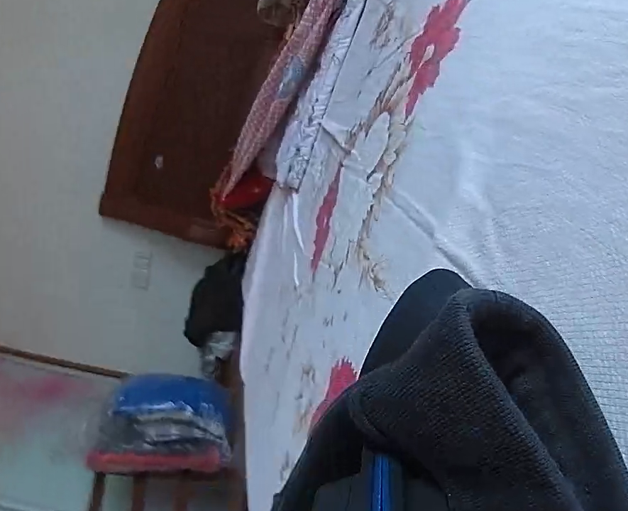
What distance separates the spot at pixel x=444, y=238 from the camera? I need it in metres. about 0.221 m
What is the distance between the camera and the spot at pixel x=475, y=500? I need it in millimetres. about 83 mm
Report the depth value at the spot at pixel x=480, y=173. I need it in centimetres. about 20.3 cm
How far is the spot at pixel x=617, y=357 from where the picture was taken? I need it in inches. about 3.9 in
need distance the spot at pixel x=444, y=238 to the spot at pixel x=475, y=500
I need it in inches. about 6.1 in
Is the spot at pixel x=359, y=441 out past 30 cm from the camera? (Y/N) N
